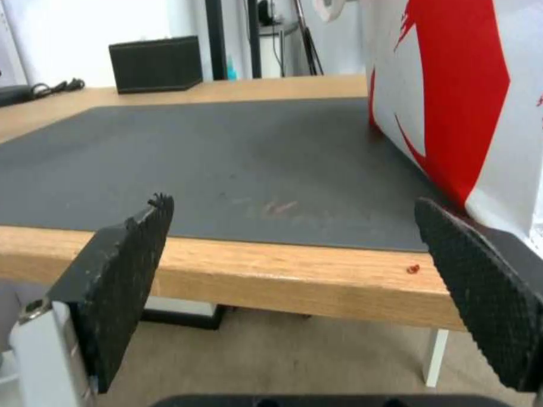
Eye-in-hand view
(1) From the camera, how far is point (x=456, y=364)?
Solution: about 103 centimeters
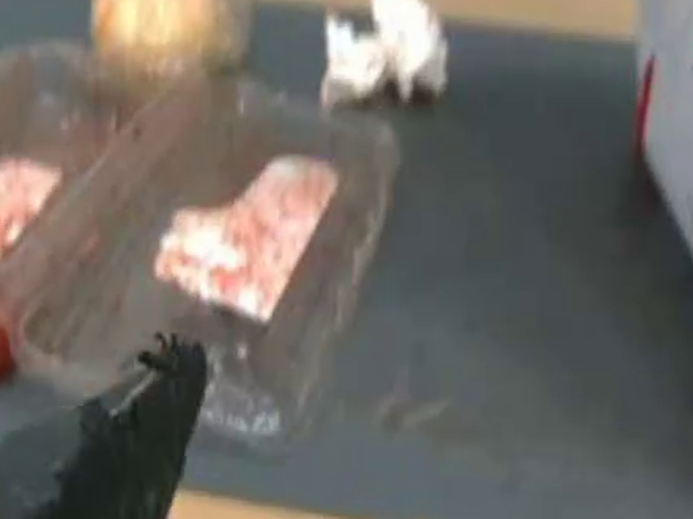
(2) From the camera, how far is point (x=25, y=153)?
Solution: about 41 centimeters
